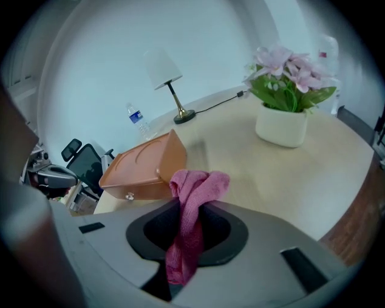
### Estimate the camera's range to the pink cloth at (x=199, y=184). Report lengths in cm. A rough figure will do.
Approximately 10cm.

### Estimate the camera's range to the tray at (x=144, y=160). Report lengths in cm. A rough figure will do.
Approximately 19cm.

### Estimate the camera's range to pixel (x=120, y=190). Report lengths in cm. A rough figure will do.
Approximately 18cm.

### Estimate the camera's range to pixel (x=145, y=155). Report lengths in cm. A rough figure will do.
Approximately 21cm.

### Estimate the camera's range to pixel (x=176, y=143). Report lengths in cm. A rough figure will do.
Approximately 22cm.

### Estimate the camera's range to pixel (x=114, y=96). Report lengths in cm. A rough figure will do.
Approximately 69cm.

